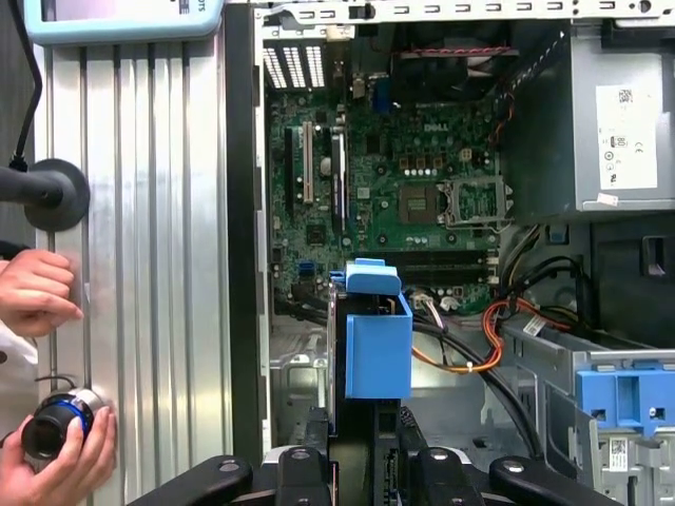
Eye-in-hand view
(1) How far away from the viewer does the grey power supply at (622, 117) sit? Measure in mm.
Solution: around 309 millimetres
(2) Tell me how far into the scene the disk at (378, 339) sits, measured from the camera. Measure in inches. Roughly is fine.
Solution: around 5 inches
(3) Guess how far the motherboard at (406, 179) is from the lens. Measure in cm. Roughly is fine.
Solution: around 45 centimetres
